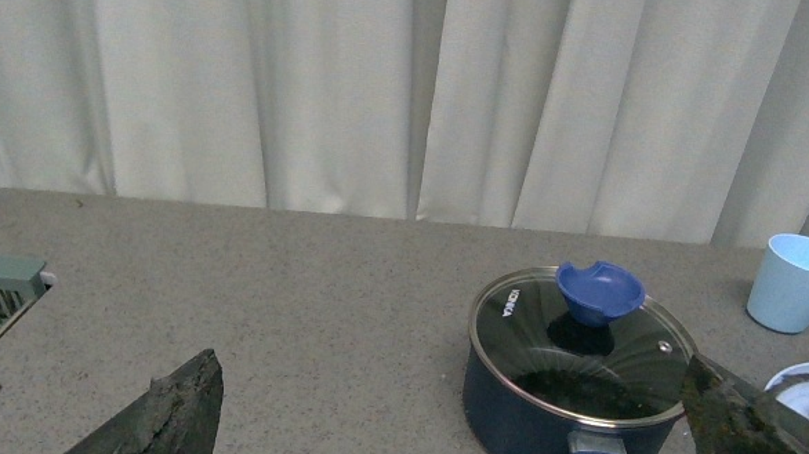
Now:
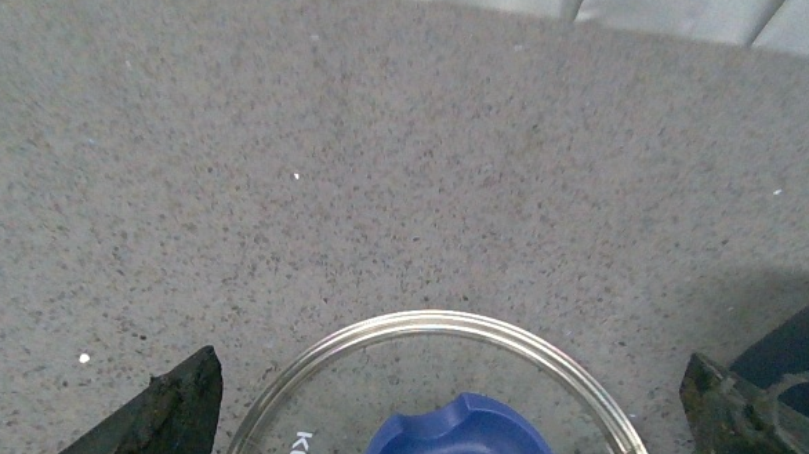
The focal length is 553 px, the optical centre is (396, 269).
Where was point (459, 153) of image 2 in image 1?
[348, 283]
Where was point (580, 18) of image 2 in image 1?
[417, 219]
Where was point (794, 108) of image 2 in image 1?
[529, 254]
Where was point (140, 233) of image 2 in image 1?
[181, 325]
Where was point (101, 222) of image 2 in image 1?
[159, 322]
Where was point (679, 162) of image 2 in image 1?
[465, 281]
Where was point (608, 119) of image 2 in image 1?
[429, 264]
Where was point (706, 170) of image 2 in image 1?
[479, 284]
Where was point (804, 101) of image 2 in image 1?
[535, 251]
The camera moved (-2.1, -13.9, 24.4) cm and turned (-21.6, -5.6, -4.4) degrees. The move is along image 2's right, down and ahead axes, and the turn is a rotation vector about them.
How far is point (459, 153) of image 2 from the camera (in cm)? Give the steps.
In image 1: (348, 283)
Lens distortion: small
Corrected for the turn = (348, 283) rotated by (21.6, 5.6, 4.4) degrees = (409, 65)
Shift in y = 65 - 153 = -88 px
Pixels from centre = 65 - 269 = -204 px
Depth = (focal length · move down - pixels from centre · move ahead) / shift = (553 · (-13.9) - (-204) · 24.4) / (-88) = (-7686.7 - (-4977.6)) / (-88) = -2709.1 / (-88) = 30.8 cm
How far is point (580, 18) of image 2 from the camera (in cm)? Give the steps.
In image 1: (417, 219)
Lens distortion: small
Corrected for the turn = (417, 219) rotated by (21.6, 5.6, 4.4) degrees = (491, -7)
Shift in x = 491 - 580 = -89 px
Pixels from centre = 491 - 396 = 95 px
Depth = (focal length · move right - pixels from centre · move ahead) / shift = (553 · (-2.1) - 95 · 24.4) / (-89) = (-1161.3 - 2318) / (-89) = -3479.3 / (-89) = 39.1 cm
